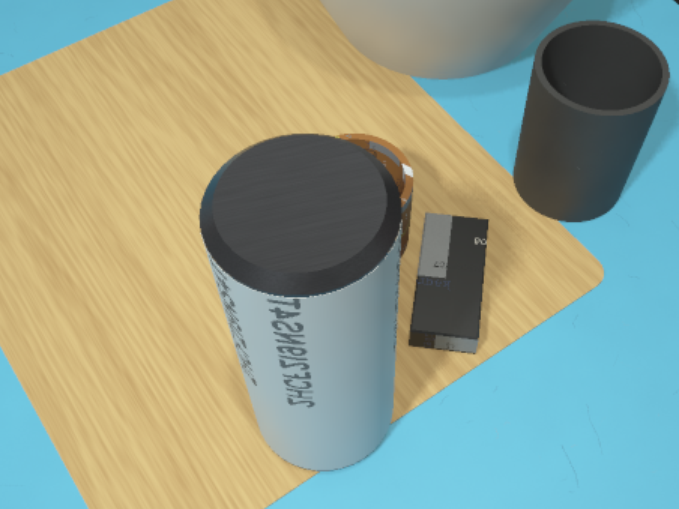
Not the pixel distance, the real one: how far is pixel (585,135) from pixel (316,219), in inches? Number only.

6.2

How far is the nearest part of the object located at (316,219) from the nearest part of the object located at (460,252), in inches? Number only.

0.7

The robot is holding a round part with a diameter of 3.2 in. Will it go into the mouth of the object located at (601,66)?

nope

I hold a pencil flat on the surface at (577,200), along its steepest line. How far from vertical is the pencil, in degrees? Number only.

1

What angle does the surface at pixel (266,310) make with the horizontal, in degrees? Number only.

90

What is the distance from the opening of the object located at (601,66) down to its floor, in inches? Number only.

2.4

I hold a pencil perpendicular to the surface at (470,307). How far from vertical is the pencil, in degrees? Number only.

1

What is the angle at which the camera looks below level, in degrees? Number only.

56

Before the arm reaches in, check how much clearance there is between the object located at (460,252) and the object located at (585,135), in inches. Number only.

1.0

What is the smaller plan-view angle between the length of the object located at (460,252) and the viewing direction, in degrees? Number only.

12

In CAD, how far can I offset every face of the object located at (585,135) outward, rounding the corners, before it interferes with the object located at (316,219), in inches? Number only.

4.2

